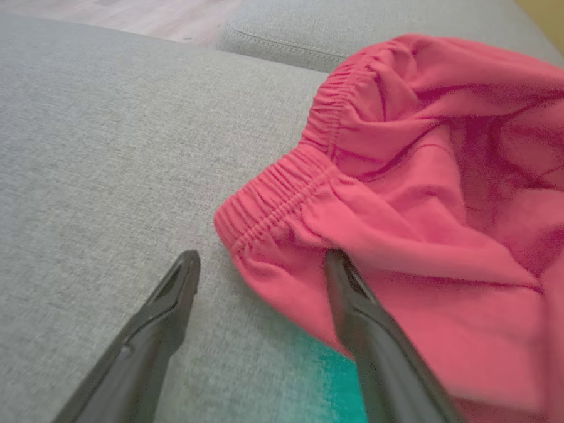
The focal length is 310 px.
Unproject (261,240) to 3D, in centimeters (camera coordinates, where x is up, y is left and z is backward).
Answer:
(-1.0, 0.7, -10.4)

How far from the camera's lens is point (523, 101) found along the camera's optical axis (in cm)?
12.6

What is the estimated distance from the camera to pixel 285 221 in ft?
0.344

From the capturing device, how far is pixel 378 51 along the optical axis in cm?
14.2

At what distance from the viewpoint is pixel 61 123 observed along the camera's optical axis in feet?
0.554

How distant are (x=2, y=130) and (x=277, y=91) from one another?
17.7 cm

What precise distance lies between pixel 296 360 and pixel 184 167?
109 millimetres

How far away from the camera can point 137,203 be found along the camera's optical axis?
13.8 cm

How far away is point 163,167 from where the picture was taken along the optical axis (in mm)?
157

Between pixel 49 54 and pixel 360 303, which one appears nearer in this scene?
pixel 360 303

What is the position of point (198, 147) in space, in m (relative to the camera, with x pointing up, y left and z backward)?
(0.036, 0.047, -0.174)

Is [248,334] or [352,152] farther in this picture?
[352,152]

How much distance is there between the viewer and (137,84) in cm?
21.3

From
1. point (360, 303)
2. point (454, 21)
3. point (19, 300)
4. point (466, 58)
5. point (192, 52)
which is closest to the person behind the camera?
point (360, 303)

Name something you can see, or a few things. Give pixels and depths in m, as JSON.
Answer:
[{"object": "crumpled red elastic-waisted shorts", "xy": [452, 203], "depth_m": 0.117}]

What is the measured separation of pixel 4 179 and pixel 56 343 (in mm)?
91

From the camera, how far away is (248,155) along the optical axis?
0.176 metres

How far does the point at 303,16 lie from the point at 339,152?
0.415 metres
